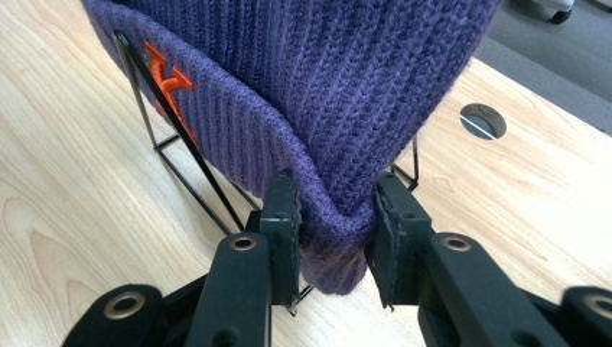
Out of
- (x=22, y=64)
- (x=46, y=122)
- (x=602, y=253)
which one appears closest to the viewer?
(x=602, y=253)

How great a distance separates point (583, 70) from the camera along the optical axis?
1.238 meters

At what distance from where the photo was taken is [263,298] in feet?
0.177

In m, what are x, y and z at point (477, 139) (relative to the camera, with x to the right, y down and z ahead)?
(0.176, -0.035, 0.318)

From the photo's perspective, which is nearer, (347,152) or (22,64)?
(347,152)

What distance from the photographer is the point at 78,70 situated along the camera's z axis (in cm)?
33.8

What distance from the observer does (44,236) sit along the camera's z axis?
9.78 inches

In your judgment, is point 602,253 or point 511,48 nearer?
point 602,253

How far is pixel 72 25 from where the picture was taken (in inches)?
14.68

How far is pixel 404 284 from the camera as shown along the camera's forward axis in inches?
3.06

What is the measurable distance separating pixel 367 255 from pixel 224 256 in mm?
49

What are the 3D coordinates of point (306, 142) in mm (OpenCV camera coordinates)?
(1, -10, 94)

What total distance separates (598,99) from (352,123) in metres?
1.555

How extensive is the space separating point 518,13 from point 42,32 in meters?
1.737

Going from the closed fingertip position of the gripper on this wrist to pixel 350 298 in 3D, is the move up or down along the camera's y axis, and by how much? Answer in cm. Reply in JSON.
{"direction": "down", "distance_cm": 8.6}

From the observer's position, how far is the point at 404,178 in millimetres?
290

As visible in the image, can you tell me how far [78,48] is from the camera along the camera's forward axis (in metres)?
0.354

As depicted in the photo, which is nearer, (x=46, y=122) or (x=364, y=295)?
(x=364, y=295)

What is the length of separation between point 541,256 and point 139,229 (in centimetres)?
33.5

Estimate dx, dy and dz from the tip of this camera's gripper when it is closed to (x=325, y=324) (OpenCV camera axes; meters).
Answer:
(0.006, 0.101, 0.115)

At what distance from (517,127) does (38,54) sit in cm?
52.9

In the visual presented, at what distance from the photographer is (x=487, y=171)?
29.9 centimetres

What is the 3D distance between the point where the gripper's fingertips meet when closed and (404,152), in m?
0.214

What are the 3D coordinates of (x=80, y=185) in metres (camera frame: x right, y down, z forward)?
(-0.196, 0.010, 0.271)

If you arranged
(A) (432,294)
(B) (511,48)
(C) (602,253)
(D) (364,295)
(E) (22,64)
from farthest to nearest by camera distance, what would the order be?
(B) (511,48) → (E) (22,64) → (C) (602,253) → (D) (364,295) → (A) (432,294)

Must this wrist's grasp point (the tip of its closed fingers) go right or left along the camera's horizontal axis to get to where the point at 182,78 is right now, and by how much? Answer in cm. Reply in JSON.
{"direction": "left", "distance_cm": 5.7}
